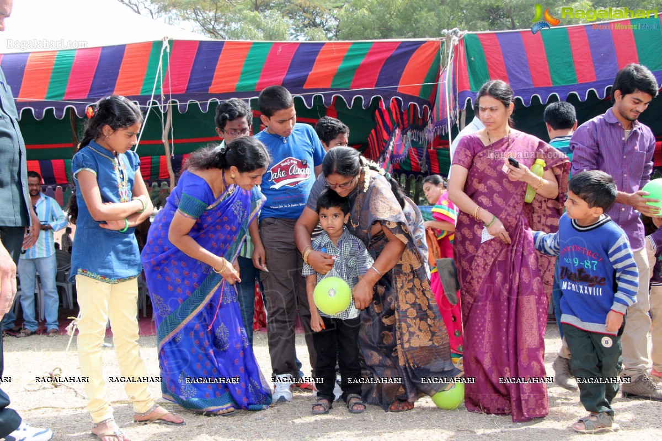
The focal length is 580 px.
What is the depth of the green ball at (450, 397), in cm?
329.1
